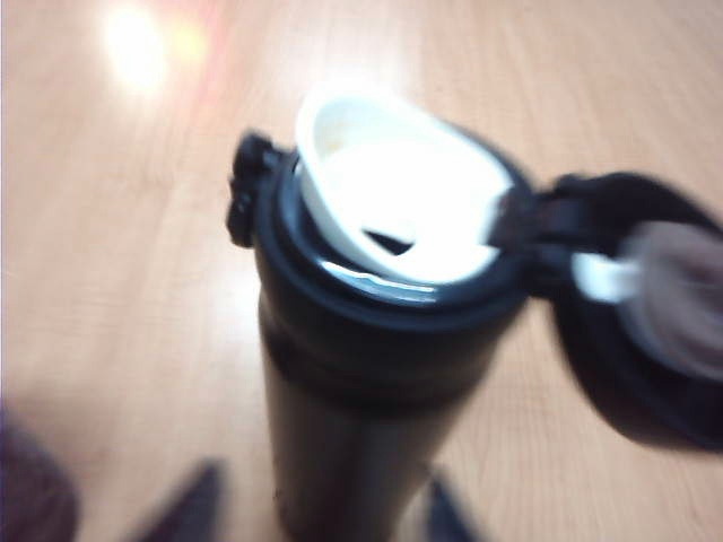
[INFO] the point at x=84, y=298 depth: 31.5 centimetres.
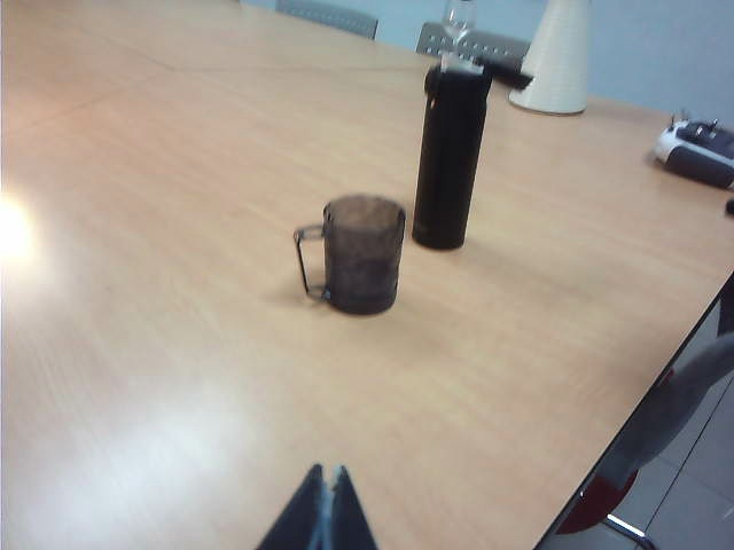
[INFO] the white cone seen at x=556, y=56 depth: 106.3 centimetres.
